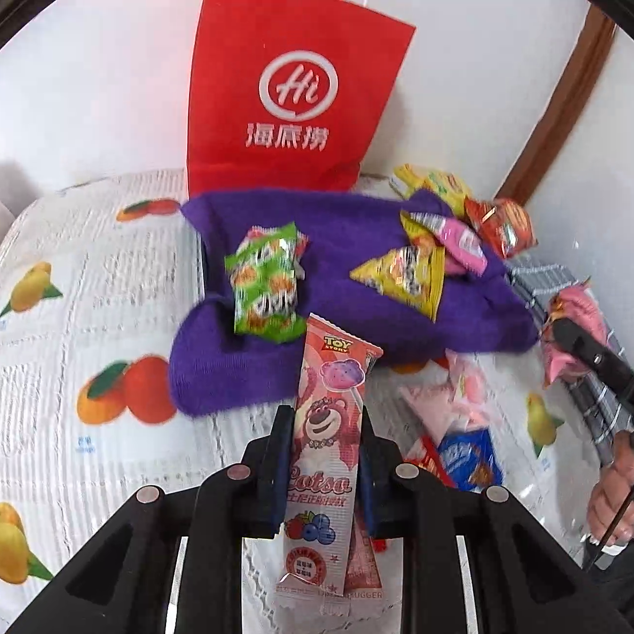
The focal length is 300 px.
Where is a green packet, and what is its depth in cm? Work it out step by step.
Pixel: (262, 271)
Edge pixels: (232, 287), (296, 281)
Span in pixels = √((296 − 232)² + (287 − 281)²) = 64 px
Physical span ≈ 4.6 cm
Depth = focal length × physical span ÷ span in pixels = 300 × 4.6 ÷ 64 = 21.6 cm
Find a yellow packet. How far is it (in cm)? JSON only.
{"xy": [408, 275], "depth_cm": 25.9}
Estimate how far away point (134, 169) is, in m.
0.332
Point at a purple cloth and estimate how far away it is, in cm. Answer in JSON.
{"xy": [218, 370], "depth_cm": 17.0}
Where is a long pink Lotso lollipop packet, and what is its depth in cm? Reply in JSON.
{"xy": [338, 361], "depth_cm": 11.8}
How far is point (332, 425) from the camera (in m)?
0.100
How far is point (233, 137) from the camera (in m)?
0.263
